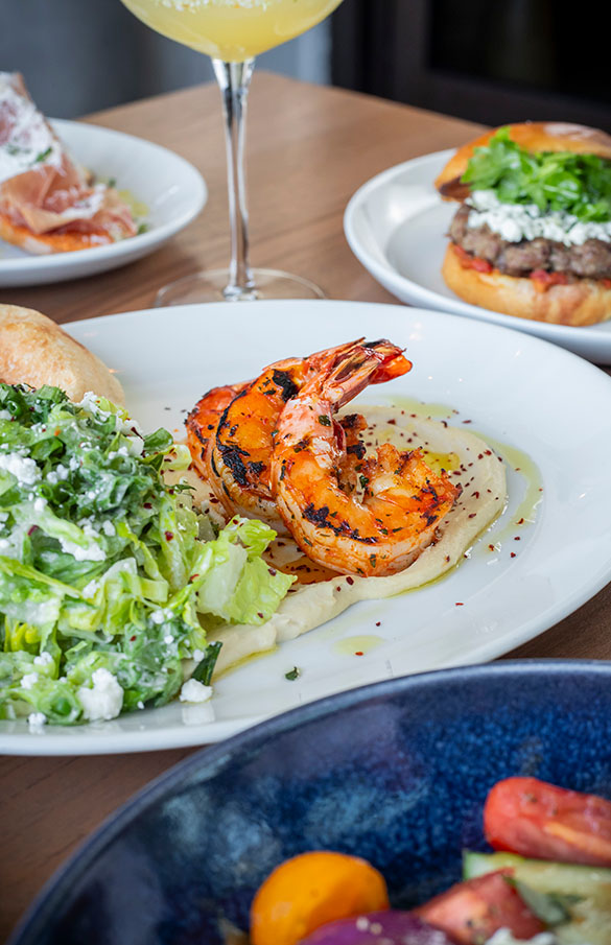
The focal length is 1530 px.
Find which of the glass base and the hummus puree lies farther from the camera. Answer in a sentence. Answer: Depth comparison of the glass base and the hummus puree: the farther is the glass base.
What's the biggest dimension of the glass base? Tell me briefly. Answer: Along its longest axis, the glass base measures 6.4 cm.
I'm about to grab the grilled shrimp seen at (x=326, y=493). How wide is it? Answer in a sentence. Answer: A gripper closing on the grilled shrimp seen at (x=326, y=493) needs an opening of about 6.1 cm.
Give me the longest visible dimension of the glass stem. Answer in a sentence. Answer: The true length of the glass stem, not its pixel size, is 9.3 cm.
